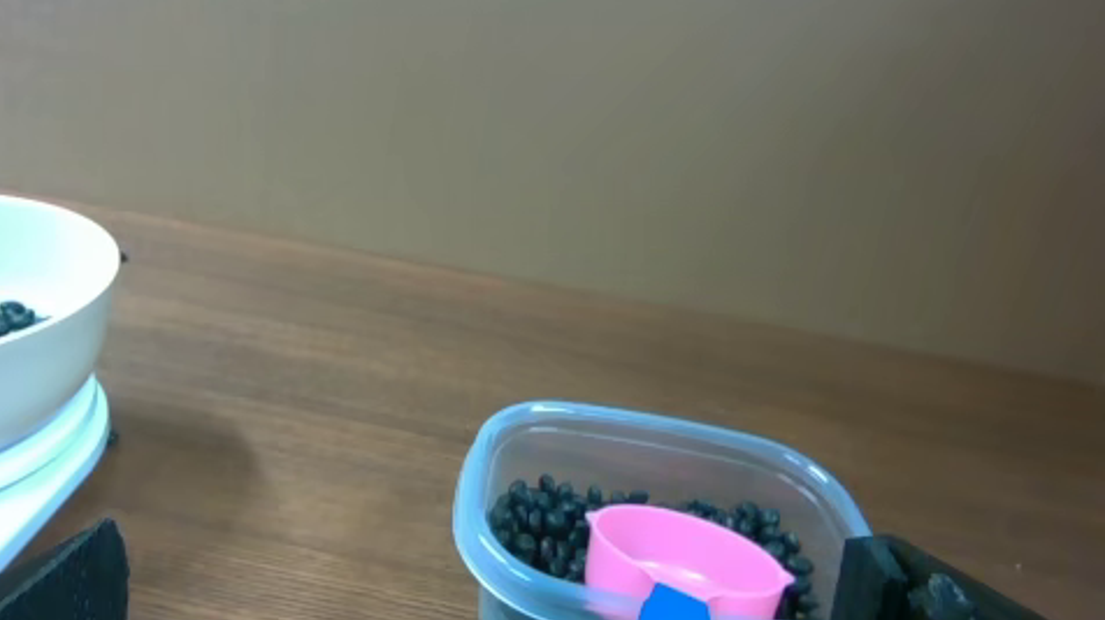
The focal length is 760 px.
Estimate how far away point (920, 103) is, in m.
0.557
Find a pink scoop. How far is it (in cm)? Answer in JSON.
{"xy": [627, 563], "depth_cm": 26.5}
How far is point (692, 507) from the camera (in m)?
0.339
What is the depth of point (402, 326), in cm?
53.6
